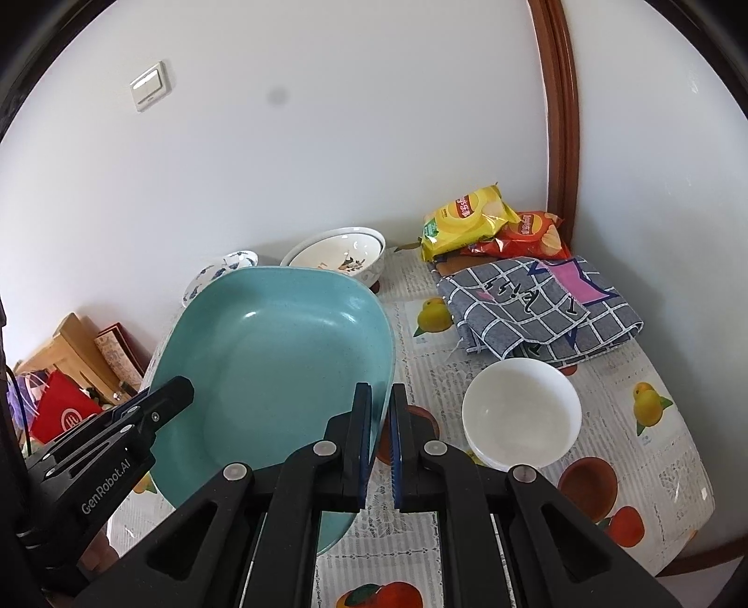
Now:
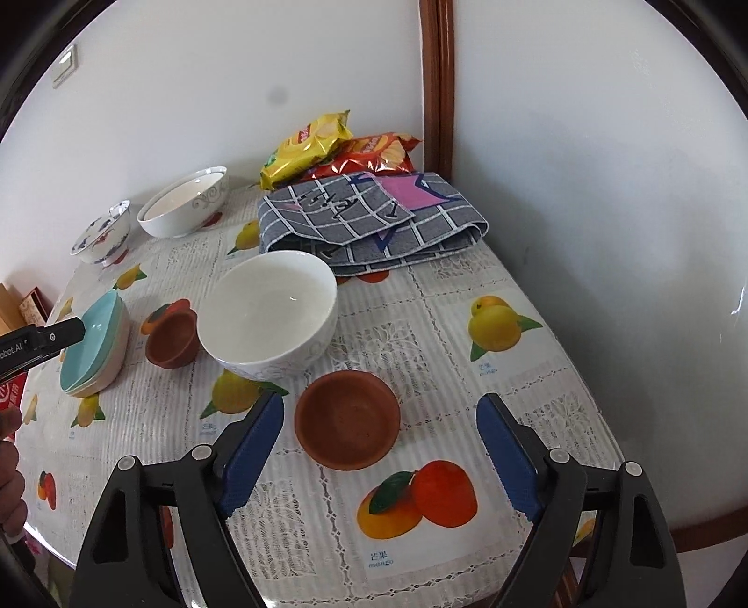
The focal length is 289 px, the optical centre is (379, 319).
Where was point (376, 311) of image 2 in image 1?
hidden
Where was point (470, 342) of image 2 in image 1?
[635, 421]
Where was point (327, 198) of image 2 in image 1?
[514, 288]
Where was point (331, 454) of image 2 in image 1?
hidden
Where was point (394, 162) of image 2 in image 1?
[554, 249]
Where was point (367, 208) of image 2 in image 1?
[549, 302]
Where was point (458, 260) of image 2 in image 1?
[619, 351]
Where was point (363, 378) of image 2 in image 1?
[595, 462]
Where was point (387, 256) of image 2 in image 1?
[577, 353]
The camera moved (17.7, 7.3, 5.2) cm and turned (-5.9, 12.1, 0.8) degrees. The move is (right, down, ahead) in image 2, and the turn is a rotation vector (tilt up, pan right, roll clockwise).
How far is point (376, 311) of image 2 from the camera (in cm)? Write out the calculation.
Match in image 1: hidden, so can't triangulate
Depth ≈ 27.7 cm
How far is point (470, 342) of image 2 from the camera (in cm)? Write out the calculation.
Match in image 1: (635, 421)
Lens distortion: too large to triangulate
Depth ≈ 25.0 cm
